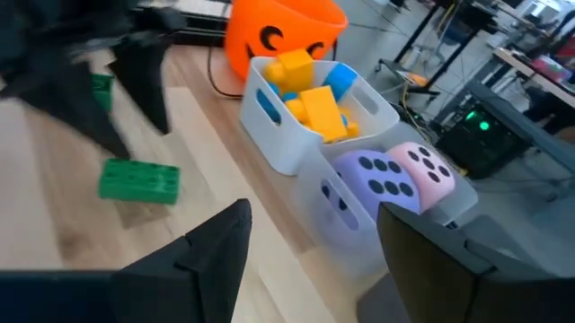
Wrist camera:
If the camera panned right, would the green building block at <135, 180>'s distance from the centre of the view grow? Yes.
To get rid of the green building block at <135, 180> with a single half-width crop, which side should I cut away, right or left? Left.
